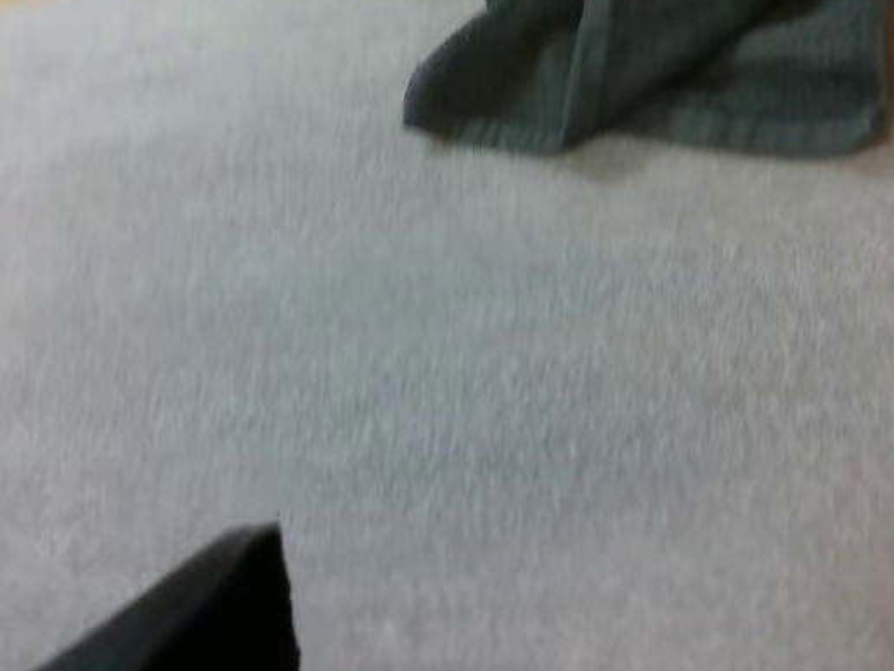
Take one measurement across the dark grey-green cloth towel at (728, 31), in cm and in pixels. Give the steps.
Physical span: about 20.3 cm
Endpoints: (458, 31), (886, 31)
Span in the image = 886 - 458 = 428 px
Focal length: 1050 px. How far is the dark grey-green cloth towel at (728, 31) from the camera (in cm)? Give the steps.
Distance from the camera = focal length * physical span / span in the image = 1050 * 20.3 / 428 = 49.8 cm
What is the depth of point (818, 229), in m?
0.45
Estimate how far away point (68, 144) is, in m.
0.62
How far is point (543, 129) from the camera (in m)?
0.51
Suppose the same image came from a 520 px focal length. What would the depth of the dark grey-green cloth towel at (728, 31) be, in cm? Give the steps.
Distance from the camera = focal length * physical span / span in the image = 520 * 20.3 / 428 = 24.7 cm
